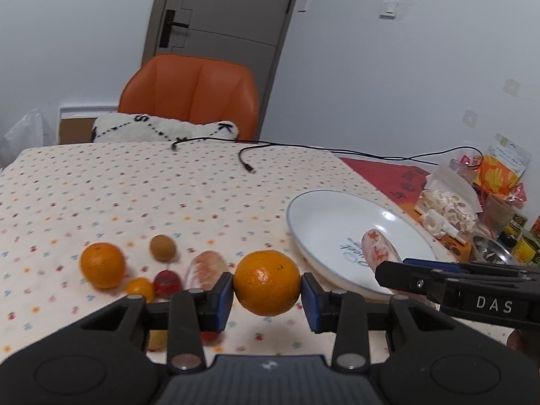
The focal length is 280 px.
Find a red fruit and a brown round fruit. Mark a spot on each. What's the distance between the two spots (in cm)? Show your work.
Red fruit: at (167, 283), depth ≈ 22.2 cm
Brown round fruit: at (162, 247), depth ≈ 25.5 cm
Offset across the image ≈ 3.1 cm
Depth offset = 25.5 - 22.2 = 3.3 cm
Straight-line distance = √(offset across the image² + depth offset²) = √(3.1² + 3.3²) = 4.5 cm
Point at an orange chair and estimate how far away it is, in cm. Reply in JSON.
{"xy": [190, 96], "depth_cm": 90.0}
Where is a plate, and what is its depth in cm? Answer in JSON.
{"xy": [325, 221], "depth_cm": 38.2}
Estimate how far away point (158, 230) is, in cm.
30.0
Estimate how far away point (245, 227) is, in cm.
34.6
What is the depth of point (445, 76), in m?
0.804
